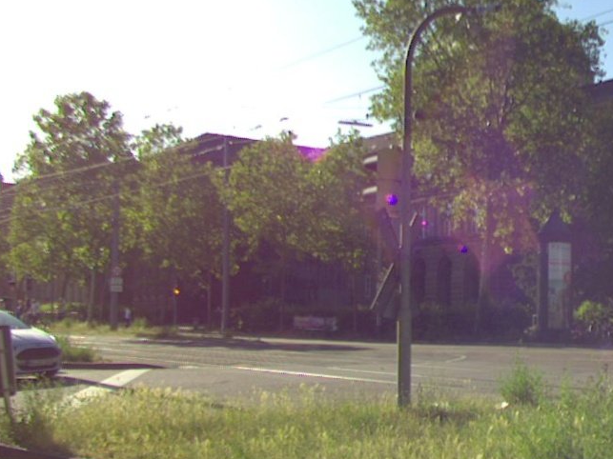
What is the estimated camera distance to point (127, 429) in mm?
9701

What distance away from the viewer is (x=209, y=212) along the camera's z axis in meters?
63.9

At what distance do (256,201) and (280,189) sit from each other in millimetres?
1485

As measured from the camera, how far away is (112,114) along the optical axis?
53.8 meters

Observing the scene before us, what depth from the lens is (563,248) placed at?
1458 inches

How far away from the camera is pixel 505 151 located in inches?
1502

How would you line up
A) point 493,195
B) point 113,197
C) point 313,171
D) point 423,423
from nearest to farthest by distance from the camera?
point 423,423 → point 493,195 → point 313,171 → point 113,197

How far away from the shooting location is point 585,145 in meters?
38.9

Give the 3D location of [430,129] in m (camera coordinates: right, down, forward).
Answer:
(5.05, -3.99, 38.68)

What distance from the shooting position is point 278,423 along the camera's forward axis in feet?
32.3

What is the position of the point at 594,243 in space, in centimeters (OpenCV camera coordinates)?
(1494, 60, 4814)

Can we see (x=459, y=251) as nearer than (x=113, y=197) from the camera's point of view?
No

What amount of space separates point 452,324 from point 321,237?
9707 millimetres

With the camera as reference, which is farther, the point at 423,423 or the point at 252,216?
the point at 252,216

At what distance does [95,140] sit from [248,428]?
43848 millimetres

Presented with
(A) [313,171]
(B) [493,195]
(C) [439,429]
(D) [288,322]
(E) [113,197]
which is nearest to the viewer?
(C) [439,429]

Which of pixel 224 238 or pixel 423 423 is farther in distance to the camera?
pixel 224 238

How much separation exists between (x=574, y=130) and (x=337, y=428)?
31087 mm

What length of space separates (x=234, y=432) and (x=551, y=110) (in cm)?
3216

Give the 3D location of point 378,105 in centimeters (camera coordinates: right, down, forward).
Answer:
(295, -484, 3874)

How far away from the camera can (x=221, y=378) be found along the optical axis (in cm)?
1773

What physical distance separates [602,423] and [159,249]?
6763cm

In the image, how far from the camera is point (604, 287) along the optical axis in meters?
46.5
